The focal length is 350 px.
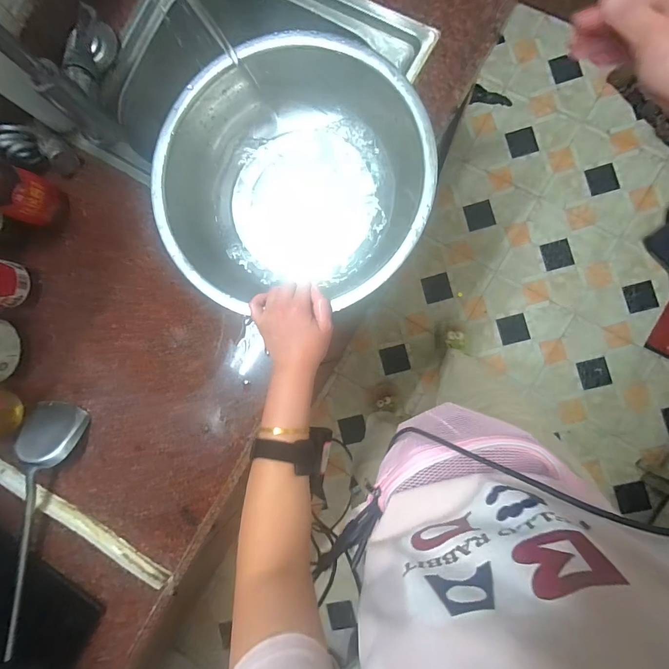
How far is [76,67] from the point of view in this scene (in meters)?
0.504

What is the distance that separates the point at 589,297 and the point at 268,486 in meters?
1.314

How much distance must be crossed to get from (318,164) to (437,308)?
2.748 feet

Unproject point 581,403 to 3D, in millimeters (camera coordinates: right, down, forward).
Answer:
(851, 236, 1195)

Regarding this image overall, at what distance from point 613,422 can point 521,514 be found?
1242mm

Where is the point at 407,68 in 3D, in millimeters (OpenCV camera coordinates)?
(105, -380, 496)

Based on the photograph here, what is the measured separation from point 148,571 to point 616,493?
142.3 cm

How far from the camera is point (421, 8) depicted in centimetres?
49.5

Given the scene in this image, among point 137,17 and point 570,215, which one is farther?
point 570,215

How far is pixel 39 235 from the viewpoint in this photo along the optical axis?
0.556 metres

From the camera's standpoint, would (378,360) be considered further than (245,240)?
Yes

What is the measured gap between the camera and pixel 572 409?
1.196 metres

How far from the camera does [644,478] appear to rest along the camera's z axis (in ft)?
3.786

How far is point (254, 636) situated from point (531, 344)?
1.220 m

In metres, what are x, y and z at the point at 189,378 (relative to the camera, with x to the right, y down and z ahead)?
(-0.217, 0.065, 0.519)

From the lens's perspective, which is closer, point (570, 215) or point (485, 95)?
point (485, 95)

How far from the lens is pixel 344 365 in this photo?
4.224 ft

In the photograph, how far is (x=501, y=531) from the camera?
0.799ft

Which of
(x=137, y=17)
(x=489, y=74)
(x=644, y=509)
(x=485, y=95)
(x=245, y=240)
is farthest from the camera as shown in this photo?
(x=489, y=74)

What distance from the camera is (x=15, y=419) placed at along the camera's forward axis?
52.8 cm

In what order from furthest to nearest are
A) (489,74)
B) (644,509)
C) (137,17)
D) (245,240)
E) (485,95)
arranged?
(489,74), (644,509), (485,95), (137,17), (245,240)

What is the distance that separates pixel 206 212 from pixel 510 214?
1.123m

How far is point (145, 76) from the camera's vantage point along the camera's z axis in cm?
57.3
